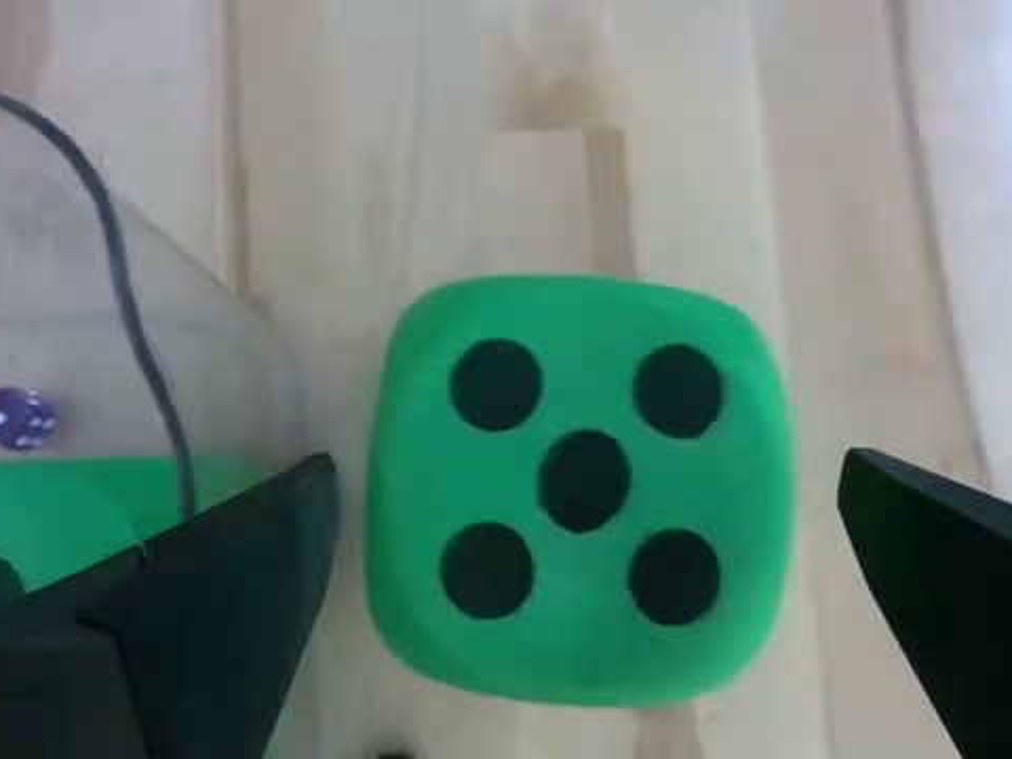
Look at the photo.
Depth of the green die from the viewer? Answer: Approximately 12.2 cm
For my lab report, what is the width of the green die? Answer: Approximately 7.6 cm
